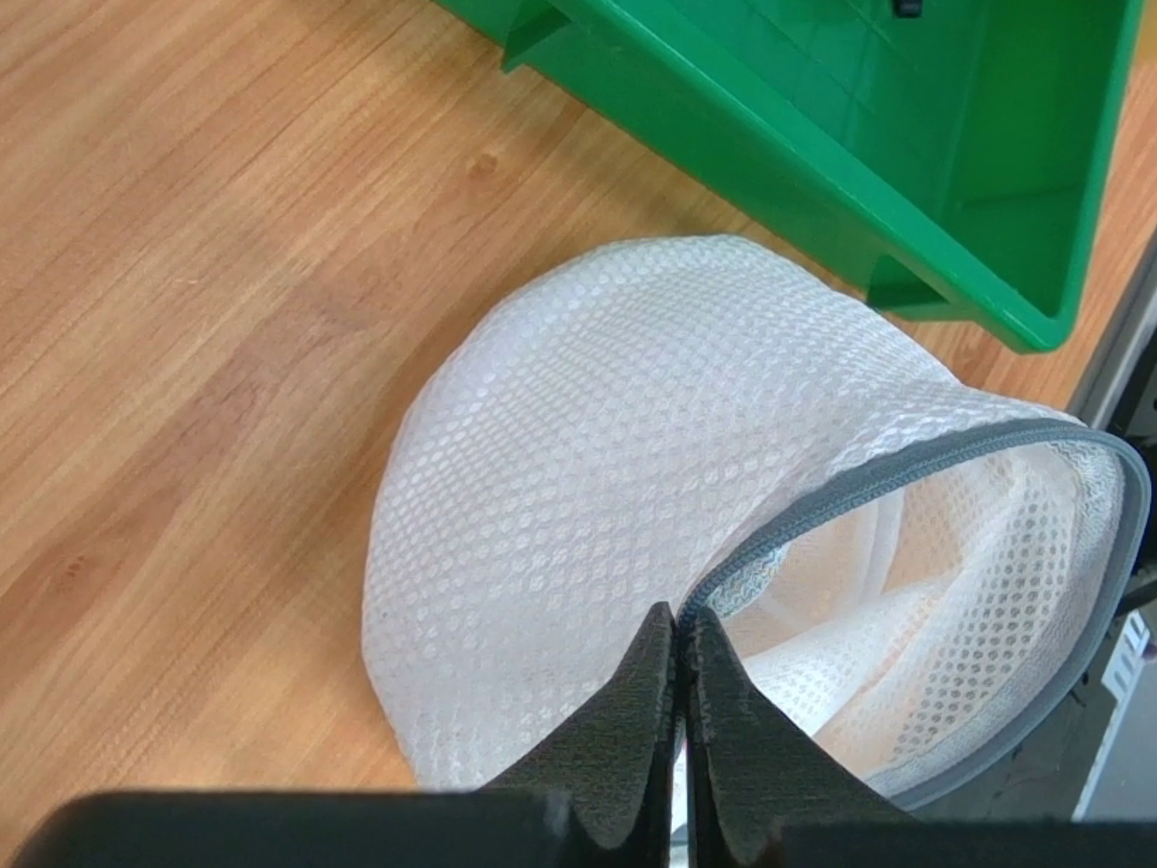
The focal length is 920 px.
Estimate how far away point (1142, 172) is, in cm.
46.3
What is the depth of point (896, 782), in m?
0.21
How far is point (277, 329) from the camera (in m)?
0.21
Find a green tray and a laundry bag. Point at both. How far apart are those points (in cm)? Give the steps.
Green tray: pixel (903, 139), depth: about 34.0 cm
Laundry bag: pixel (690, 438), depth: about 17.3 cm
Difference across the image: about 14.9 cm
Depth difference = 34.0 - 17.3 = 16.7 cm
Straight-line distance = sqrt(difference across the image^2 + depth difference^2) = sqrt(14.9^2 + 16.7^2) = 22.4 cm
